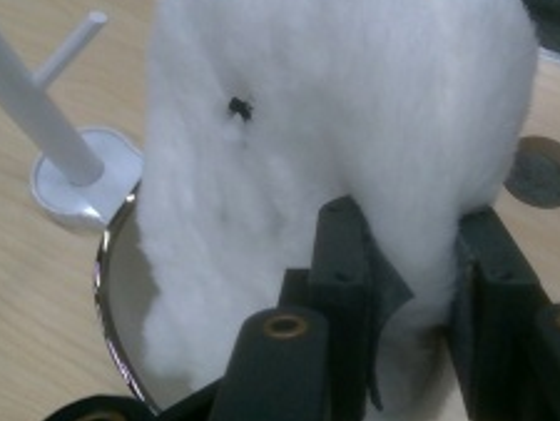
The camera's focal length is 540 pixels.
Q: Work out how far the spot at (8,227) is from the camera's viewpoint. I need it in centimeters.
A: Roughly 32.4 centimeters.
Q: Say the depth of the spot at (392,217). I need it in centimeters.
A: That's 8.6 centimeters.
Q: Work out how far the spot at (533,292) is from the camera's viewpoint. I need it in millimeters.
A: 70 millimeters or so.
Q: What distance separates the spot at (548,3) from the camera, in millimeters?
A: Maybe 1311 millimeters.
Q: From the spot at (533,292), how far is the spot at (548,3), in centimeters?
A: Around 150.9 centimeters.
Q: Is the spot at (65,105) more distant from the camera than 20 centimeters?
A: yes
